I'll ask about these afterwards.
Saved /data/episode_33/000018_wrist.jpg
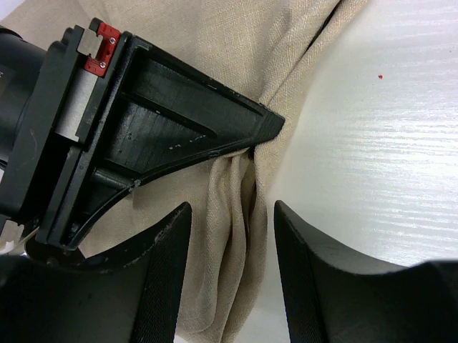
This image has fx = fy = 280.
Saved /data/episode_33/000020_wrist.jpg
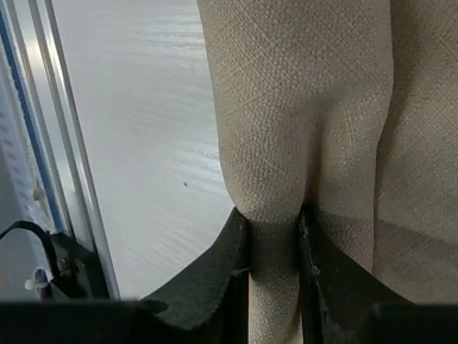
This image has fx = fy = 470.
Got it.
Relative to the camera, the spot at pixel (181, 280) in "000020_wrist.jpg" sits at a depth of 4 in.
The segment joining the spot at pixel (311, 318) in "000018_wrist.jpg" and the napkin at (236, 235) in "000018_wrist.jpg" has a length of 3 in.
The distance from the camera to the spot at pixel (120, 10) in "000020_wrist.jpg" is 8 in.
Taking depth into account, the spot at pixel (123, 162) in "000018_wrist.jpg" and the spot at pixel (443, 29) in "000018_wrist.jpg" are 7 in apart.
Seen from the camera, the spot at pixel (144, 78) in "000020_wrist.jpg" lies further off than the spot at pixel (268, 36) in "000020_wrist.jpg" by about 4 in.
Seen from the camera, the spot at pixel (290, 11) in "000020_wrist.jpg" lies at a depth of 4 in.
